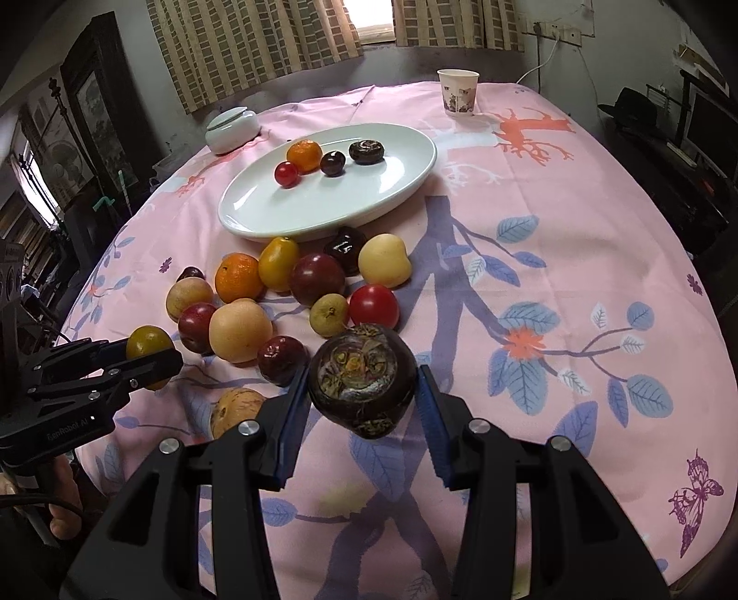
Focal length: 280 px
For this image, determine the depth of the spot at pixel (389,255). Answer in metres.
Roughly 0.190 metres
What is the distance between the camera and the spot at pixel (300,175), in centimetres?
Roughly 33.9 centimetres
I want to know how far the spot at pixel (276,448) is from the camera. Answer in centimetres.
Roughly 7.0 centimetres
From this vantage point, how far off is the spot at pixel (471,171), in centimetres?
Roughly 27.6 centimetres
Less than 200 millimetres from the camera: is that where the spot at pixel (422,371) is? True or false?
True
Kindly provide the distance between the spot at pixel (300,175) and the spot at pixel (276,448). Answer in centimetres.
Roughly 34.5 centimetres
